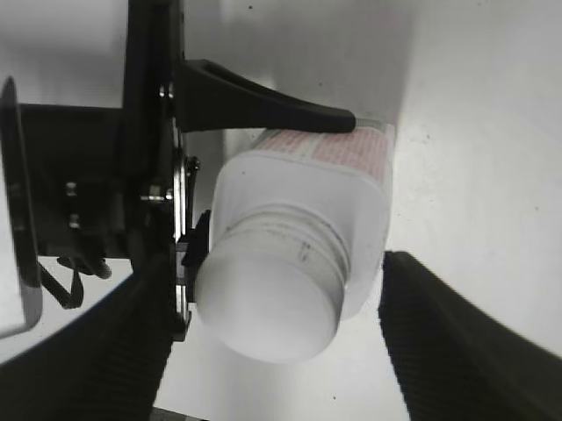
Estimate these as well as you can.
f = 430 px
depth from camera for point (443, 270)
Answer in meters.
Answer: It's 0.227 m away.
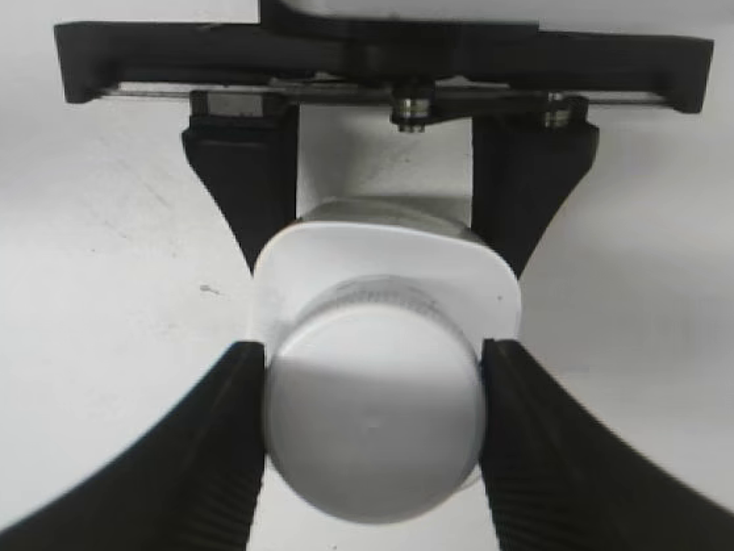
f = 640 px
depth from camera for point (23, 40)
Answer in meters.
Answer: It's 0.223 m away.
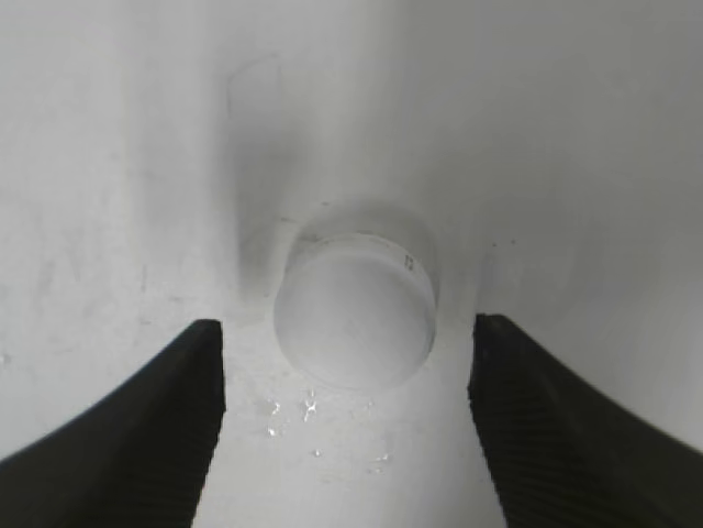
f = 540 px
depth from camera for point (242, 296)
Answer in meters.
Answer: It's 0.132 m away.
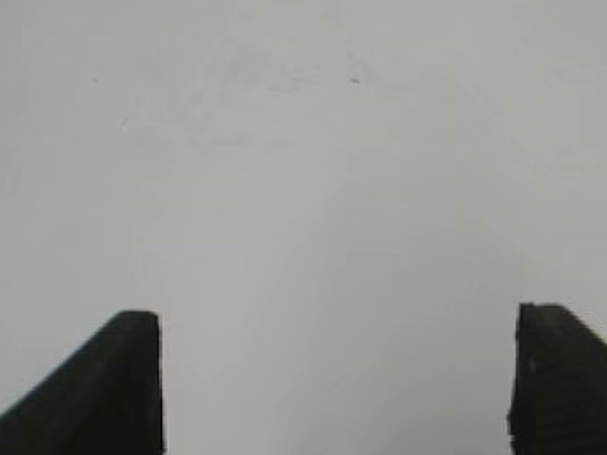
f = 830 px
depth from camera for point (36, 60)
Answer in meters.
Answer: It's 0.491 m away.
